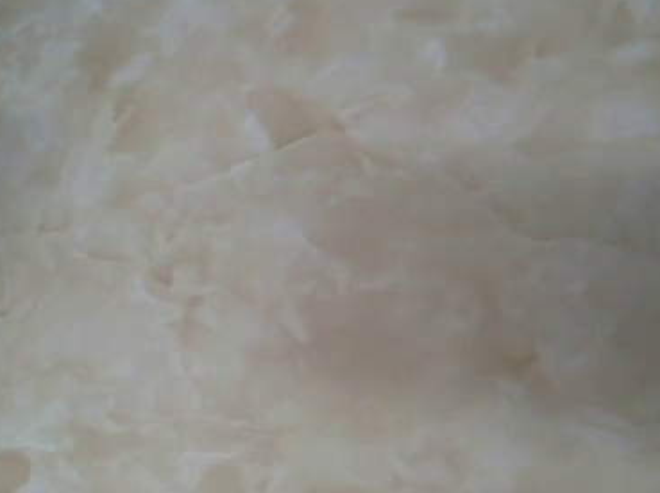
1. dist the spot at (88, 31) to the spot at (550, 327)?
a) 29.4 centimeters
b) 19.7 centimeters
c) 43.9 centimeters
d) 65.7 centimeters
a)
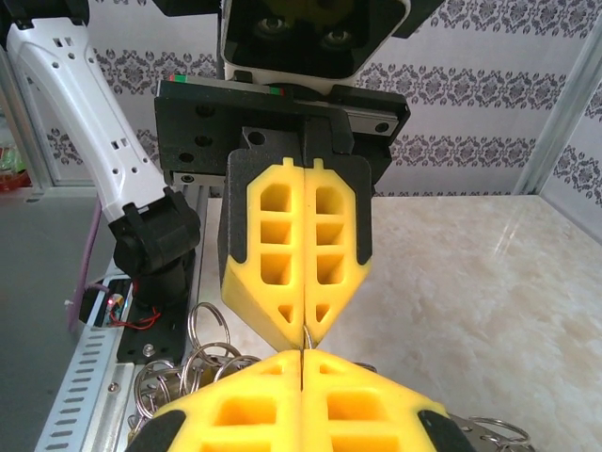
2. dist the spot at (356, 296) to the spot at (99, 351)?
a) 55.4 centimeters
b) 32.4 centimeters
b)
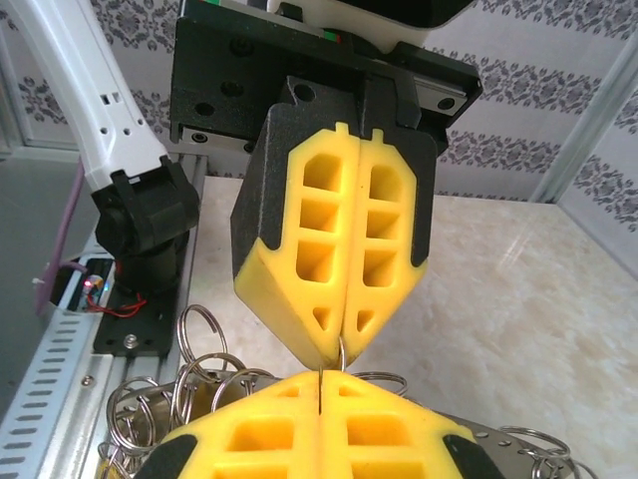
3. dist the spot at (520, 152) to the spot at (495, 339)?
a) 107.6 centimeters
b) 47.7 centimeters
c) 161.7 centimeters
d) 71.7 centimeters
b)
